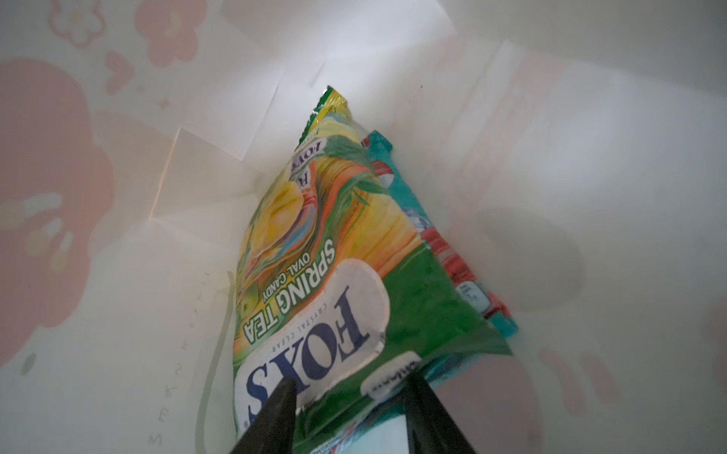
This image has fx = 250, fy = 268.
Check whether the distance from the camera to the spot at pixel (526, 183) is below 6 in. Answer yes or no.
Yes

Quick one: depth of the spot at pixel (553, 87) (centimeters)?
11.2 cm

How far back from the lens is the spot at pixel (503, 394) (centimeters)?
11.7 cm

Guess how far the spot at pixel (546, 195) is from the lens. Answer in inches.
4.4 in

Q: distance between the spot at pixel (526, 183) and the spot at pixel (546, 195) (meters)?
0.009 m

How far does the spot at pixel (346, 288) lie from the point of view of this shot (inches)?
3.9 in

